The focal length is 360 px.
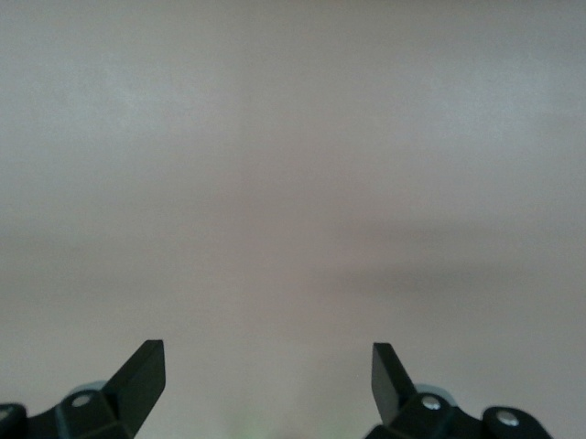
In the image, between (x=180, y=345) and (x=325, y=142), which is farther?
(x=180, y=345)

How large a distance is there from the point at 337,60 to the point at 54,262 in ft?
1.823

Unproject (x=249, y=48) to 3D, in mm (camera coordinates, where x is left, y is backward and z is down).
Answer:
(68, -523, -257)

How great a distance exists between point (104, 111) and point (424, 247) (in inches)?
21.65

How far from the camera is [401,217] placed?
57.9cm

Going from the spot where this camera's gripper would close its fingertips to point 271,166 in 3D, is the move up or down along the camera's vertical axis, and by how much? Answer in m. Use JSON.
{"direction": "up", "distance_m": 0.145}

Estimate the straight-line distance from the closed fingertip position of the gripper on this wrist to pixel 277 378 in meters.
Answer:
0.516

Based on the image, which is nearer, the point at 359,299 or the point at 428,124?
the point at 428,124

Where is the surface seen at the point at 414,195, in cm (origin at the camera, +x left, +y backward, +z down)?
(-19.2, -57.2, -4.2)

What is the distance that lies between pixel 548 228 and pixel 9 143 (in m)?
0.874

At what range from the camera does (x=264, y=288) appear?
596 mm

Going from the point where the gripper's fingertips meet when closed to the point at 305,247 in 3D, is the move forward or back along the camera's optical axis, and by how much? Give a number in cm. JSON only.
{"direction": "forward", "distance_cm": 42.0}

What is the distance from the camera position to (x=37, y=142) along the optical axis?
0.540m

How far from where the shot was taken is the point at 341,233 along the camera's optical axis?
1.906 feet

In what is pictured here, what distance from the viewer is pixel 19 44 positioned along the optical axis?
0.513 m

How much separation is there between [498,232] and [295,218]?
34.1 centimetres

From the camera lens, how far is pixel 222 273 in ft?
1.933

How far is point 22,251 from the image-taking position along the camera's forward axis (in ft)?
1.876

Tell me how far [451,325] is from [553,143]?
1.123ft

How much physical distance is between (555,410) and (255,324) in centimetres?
58.2

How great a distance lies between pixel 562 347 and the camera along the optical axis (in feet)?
2.073

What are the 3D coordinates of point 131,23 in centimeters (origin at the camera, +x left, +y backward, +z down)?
(23.9, -51.2, -28.9)

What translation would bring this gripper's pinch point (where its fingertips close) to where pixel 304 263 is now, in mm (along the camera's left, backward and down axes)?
(-26, -426, 12)

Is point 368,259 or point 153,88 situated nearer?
point 153,88

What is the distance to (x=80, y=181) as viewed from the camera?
554 millimetres
